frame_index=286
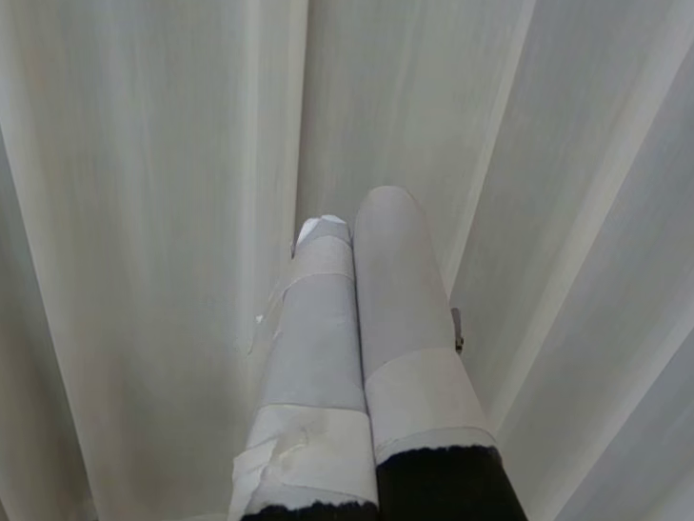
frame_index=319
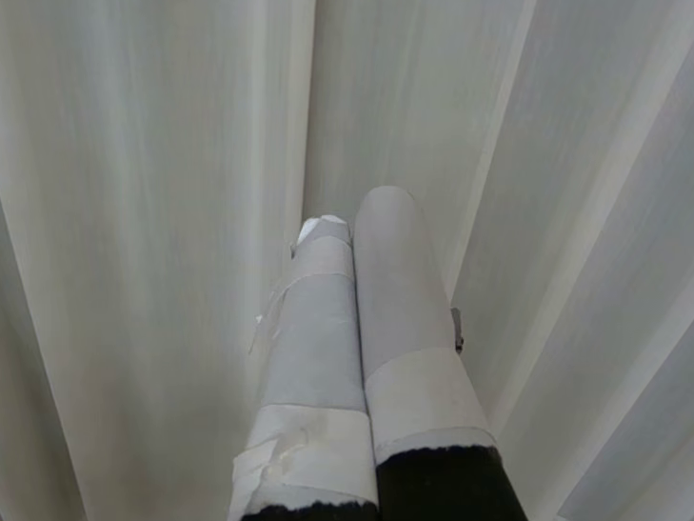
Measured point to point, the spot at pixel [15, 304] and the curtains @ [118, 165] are 0.231 metres apart.
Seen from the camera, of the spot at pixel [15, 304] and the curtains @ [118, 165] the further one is the spot at pixel [15, 304].
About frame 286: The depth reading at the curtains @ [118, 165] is 0.556 metres.
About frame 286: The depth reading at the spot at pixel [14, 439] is 0.765 metres.
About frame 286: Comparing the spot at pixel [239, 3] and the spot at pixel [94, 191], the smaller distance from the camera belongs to the spot at pixel [239, 3].
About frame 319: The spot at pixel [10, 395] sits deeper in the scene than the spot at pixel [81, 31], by 0.248 metres.
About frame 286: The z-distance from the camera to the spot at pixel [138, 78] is 0.506 metres.
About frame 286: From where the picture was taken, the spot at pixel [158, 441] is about 0.831 metres away.
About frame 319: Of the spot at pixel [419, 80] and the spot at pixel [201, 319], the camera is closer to the spot at pixel [419, 80].
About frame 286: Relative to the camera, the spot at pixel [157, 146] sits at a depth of 0.547 metres.
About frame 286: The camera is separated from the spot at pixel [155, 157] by 0.554 metres.
